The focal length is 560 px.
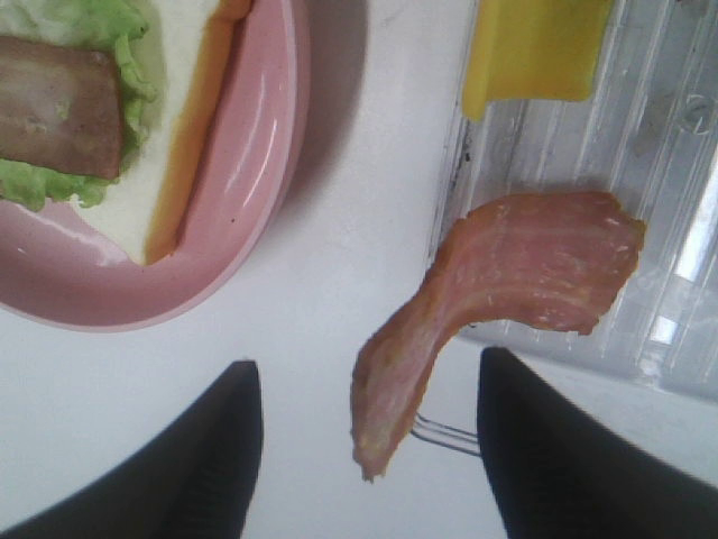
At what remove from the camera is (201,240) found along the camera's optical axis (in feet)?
0.724

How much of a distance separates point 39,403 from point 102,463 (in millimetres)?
44

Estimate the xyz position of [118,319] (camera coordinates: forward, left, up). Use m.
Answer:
(0.219, 0.094, -0.027)

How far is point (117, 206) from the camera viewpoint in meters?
0.204

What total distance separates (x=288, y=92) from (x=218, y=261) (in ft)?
0.249

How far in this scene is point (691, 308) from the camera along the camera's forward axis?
187mm

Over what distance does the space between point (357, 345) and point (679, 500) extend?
167 millimetres

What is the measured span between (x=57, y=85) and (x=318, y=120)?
86mm

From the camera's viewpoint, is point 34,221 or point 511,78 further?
point 34,221

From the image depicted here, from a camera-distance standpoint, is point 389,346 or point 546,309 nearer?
point 389,346

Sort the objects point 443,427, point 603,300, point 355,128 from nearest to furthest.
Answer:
1. point 603,300
2. point 355,128
3. point 443,427

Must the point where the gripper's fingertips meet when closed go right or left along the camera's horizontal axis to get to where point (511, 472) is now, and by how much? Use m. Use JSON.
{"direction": "right", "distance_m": 0.027}

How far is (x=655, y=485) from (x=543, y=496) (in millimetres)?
20

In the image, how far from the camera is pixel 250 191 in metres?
0.206

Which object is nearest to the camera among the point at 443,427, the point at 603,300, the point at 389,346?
the point at 389,346

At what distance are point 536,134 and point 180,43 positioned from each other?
11.6cm

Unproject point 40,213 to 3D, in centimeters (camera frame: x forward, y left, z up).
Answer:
(24.1, 13.6, 1.5)

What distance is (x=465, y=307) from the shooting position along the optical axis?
0.567 ft

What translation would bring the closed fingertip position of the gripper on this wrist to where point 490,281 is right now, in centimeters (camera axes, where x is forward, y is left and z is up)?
(5.9, -4.2, 2.1)

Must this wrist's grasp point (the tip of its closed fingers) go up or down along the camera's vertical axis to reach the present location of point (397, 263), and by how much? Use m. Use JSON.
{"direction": "up", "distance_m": 0.026}

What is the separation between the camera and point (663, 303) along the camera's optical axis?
0.189 m

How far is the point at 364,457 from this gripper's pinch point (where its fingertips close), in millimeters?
15

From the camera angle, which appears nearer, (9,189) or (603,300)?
(603,300)

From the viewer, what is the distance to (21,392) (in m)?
0.293

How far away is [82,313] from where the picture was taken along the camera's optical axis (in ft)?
0.744

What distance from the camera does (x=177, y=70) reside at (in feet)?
0.590

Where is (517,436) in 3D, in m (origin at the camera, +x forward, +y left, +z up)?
(0.095, -0.027, -0.032)
